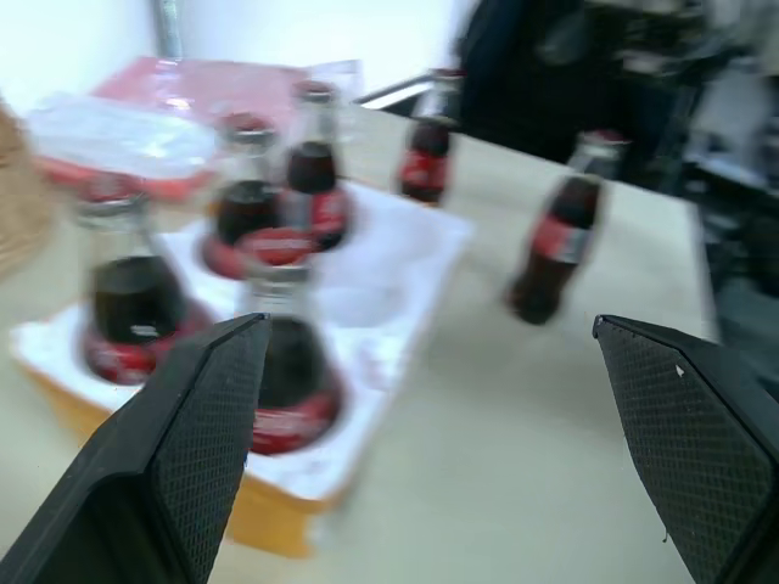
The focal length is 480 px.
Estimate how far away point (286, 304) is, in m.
0.187
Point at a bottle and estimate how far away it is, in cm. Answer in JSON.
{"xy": [561, 242], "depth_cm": 38.9}
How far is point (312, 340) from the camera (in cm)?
21.0
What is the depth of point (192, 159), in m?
0.517
